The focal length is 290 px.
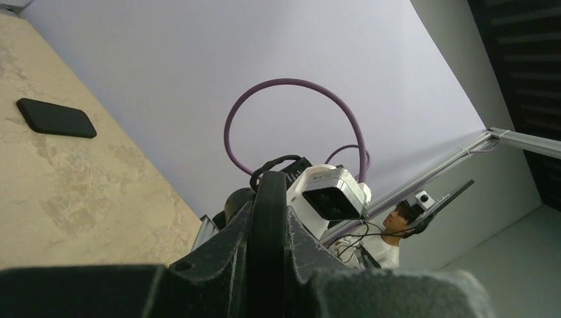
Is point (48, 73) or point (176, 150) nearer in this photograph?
point (48, 73)

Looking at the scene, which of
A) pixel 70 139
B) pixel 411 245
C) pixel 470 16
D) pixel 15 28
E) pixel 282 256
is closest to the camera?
pixel 282 256

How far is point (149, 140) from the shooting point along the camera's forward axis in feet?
2.767

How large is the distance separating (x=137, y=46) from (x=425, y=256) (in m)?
2.980

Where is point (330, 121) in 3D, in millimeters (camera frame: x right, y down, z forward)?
(141, -123, 878)

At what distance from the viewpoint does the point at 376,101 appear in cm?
87.8

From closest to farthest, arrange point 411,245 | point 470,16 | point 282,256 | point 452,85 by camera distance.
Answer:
point 282,256, point 452,85, point 470,16, point 411,245

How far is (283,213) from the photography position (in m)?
0.109

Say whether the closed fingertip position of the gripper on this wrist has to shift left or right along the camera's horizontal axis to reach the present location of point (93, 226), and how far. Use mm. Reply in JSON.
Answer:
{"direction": "left", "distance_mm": 346}

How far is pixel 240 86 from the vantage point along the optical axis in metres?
0.827

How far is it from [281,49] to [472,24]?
2159mm

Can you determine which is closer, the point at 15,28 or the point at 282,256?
the point at 282,256

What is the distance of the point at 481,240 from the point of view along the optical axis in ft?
9.153

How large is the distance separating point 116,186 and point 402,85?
0.836m

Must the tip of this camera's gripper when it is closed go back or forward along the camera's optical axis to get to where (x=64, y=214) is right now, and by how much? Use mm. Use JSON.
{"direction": "forward", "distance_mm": 335}

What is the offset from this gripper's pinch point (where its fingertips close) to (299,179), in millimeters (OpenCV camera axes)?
(21, -8, 105)

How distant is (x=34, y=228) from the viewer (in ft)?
1.393

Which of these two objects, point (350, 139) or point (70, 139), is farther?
point (350, 139)

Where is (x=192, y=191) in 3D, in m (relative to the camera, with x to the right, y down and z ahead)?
(-0.293, 0.096, 0.898)

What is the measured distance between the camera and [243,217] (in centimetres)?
11.7

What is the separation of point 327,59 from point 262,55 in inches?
7.50

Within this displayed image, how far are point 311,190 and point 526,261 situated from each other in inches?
126.98

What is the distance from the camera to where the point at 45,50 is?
27.83 inches

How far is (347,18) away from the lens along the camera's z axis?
0.813m

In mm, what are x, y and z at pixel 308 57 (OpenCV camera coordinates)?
(69, -303, 827)

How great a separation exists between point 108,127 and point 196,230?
372mm

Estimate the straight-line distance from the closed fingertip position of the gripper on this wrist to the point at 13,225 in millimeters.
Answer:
463
